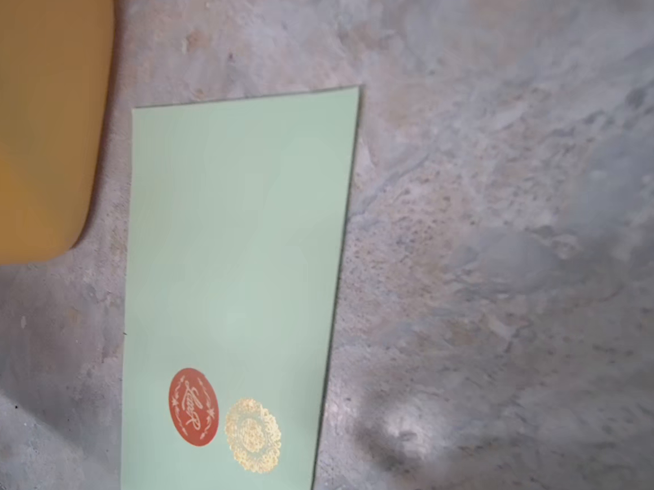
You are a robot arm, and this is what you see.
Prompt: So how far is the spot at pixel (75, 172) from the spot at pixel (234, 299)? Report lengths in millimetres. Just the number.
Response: 99

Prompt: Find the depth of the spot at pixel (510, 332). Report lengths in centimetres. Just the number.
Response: 9.3

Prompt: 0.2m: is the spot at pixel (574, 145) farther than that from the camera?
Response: no

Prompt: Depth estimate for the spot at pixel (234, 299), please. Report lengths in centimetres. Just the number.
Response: 14.1

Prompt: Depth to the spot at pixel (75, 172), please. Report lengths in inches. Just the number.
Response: 6.9

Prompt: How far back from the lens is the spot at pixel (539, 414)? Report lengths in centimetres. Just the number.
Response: 8.9

